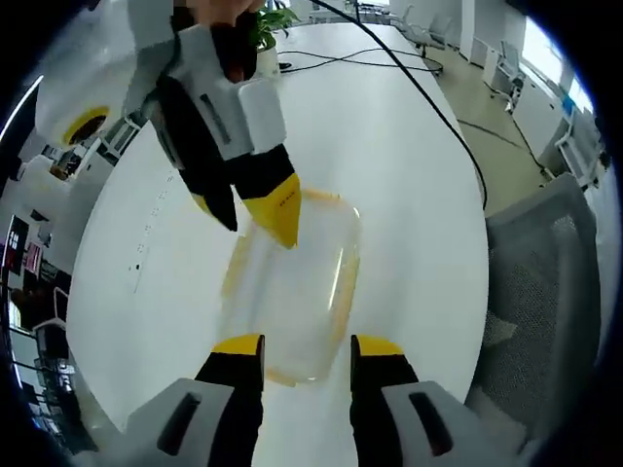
closer one? the point at [155, 354] / the point at [416, 327]
Format: JSON

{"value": "point at [416, 327]"}

Roughly how far is the point at [324, 263] from the point at [334, 313] in the actual scene, in cm? Format: JSON

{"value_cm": 6.1}

quick check: the point at [452, 159] or the point at [334, 313] closer to cam? Format: JSON

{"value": "point at [334, 313]"}

Would you say the point at [334, 109] lies more than 60 cm from where the camera is? Format: JSON

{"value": false}

